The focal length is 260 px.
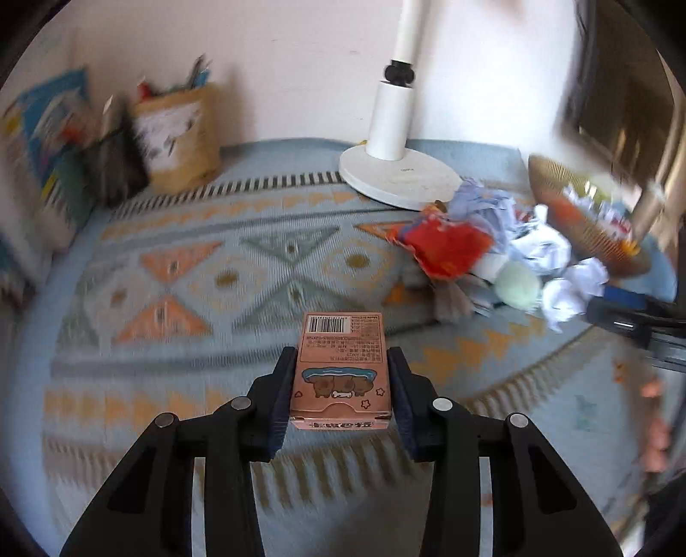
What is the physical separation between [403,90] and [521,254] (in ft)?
0.695

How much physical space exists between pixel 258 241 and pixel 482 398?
0.198m

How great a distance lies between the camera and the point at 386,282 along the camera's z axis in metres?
0.188

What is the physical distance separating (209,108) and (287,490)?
323 mm

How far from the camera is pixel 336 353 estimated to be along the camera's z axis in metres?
0.111

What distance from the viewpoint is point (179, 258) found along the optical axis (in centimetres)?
18.5

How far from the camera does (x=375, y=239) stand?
218 millimetres

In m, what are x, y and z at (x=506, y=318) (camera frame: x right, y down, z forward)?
(0.131, 0.025, 0.176)

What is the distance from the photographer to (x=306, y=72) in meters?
0.247

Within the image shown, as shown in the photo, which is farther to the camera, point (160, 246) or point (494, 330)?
point (160, 246)

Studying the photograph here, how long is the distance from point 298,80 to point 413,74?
141mm

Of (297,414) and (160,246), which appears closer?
(297,414)

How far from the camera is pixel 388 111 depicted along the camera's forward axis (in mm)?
250

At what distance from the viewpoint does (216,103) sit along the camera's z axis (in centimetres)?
24.7

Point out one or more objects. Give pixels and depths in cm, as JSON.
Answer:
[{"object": "small pink card box", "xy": [342, 369], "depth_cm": 10.4}]

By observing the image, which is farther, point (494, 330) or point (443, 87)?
point (443, 87)

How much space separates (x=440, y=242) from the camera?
6.63 inches

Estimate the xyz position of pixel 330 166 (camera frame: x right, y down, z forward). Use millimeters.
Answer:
(-11, -145, 298)
